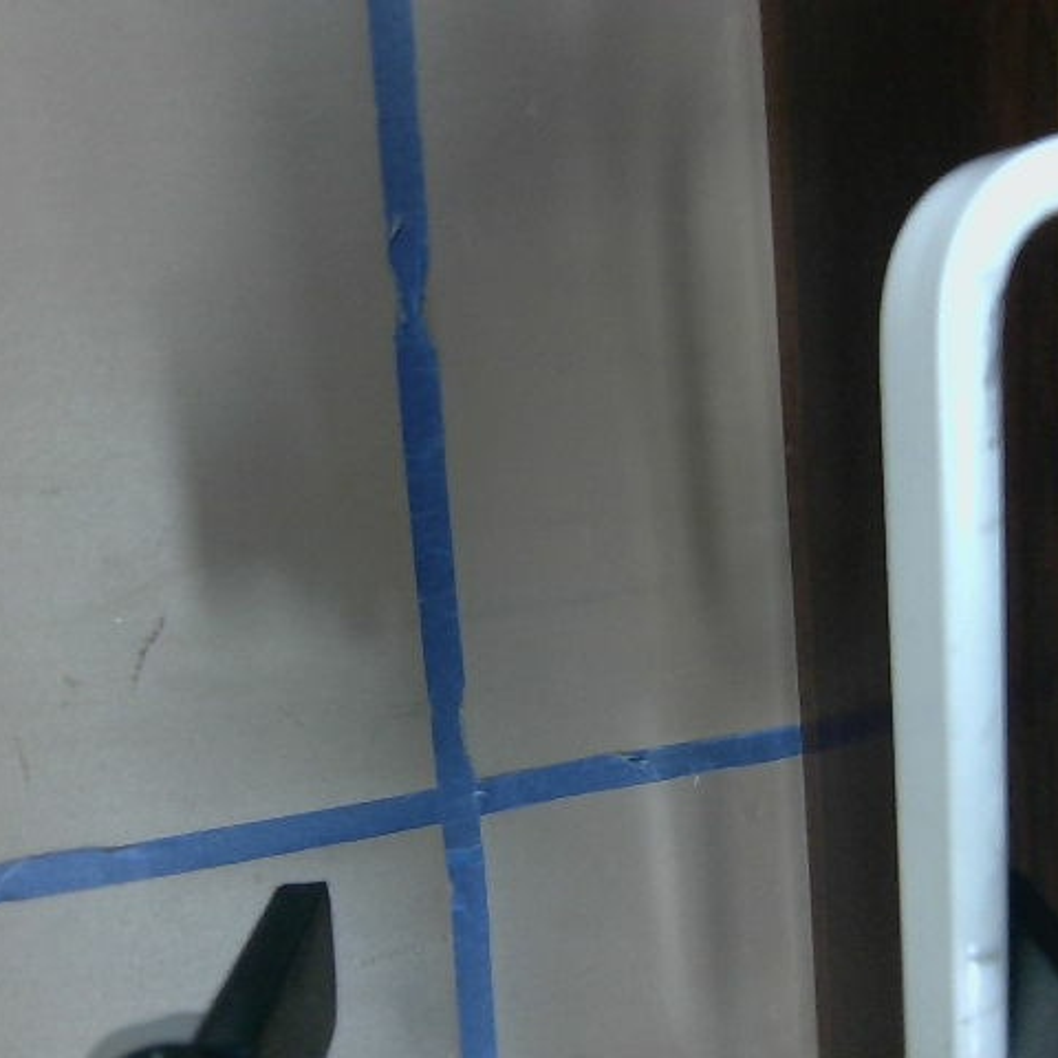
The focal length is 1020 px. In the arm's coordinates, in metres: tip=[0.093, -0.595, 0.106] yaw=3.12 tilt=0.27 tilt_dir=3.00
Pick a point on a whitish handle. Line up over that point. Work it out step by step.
Whitish handle: at (959, 241)
Where the gripper would land: (494, 694)
Error right in the picture ≈ 0.030 m
Error up in the picture ≈ 0.097 m
Picture right, in the arm's axes = (cos(yaw), sin(yaw)) = (cos(3.12), sin(3.12)) = (-1.000, 0.022)
Picture up, in the arm's axes = (-sin(yaw), cos(yaw)) = (-0.022, -1.000)
Move = error right × picture right + error up × picture up = 0.030 × (-1.000, 0.022) + 0.097 × (-0.022, -1.000) = (-0.032, -0.096) m
Goal = tip + move = (0.093, -0.595) + (-0.032, -0.096) = (0.061, -0.691) m
Length of the move = √((-0.032)² + (-0.096)²) = 0.101 m
Already lined up (within 0.02 m)? 0.101 ≥ 0.02, so no
